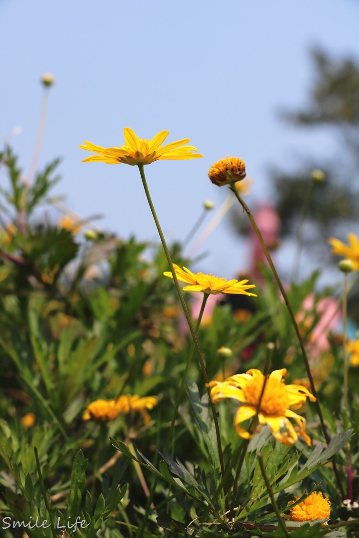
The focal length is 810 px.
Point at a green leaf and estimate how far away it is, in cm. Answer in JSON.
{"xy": [76, 486], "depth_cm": 37.5}
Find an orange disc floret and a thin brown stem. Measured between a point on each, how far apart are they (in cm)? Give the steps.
Orange disc floret: at (311, 508), depth ≈ 36.7 cm
Thin brown stem: at (294, 325), depth ≈ 38.6 cm
Offset in the image plane ≈ 8.3 cm
Depth offset = 38.6 - 36.7 = 1.9 cm
Distance = √(offset in the image plane² + depth offset²) = √(8.3² + 1.9²) = 8.5 cm
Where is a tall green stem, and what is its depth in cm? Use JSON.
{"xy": [186, 316], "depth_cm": 36.5}
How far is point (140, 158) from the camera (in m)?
0.391
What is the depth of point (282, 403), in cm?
34.3
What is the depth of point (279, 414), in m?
0.342
